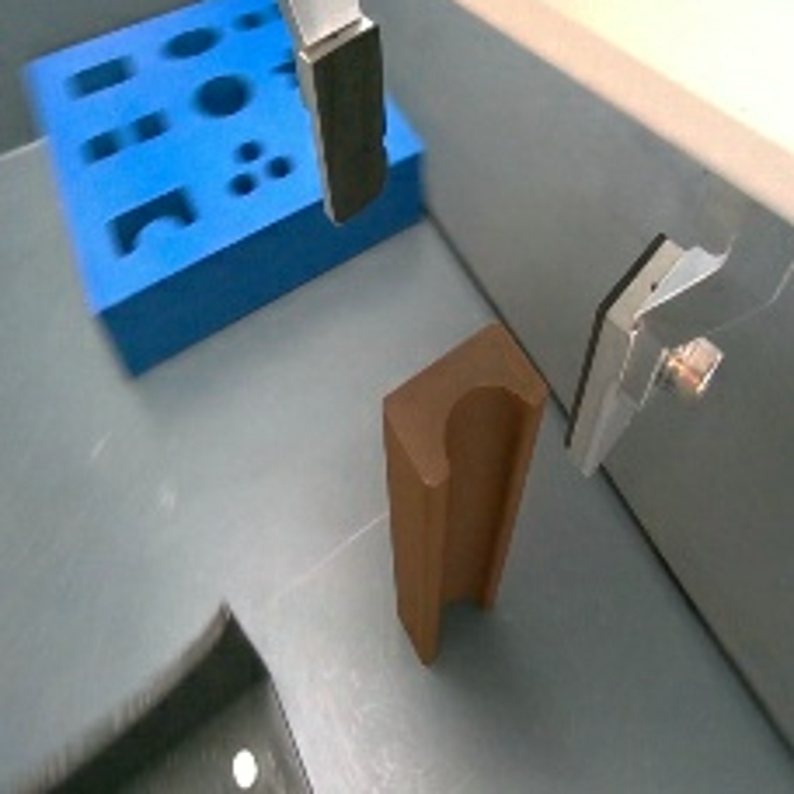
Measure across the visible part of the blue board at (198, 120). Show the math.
Physical size ≈ 23.2 cm
Endpoints: (144, 21), (289, 287)
Apparent size = sqrt((289 - 144)^2 + (287 - 21)^2) = 303 px
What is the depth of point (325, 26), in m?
0.129
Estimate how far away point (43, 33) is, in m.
0.436
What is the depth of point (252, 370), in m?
0.362
